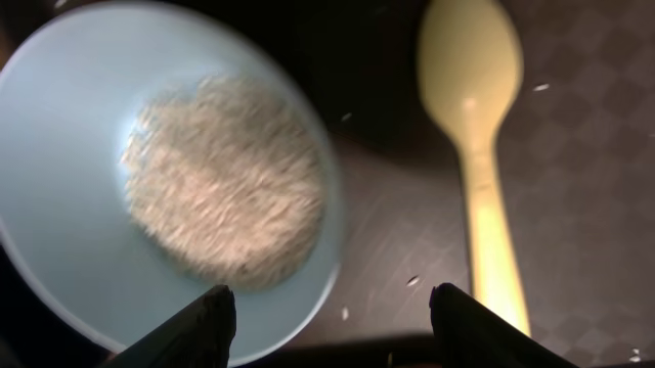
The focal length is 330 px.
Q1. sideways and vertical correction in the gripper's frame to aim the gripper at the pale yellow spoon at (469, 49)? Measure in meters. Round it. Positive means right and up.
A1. 0.05, 0.06

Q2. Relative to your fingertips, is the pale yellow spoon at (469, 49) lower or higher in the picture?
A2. Higher.

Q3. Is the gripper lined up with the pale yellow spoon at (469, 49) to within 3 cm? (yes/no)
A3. No.

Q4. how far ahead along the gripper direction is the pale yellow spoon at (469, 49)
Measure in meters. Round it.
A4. 0.05

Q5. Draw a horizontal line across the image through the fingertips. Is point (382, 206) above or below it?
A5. Above.

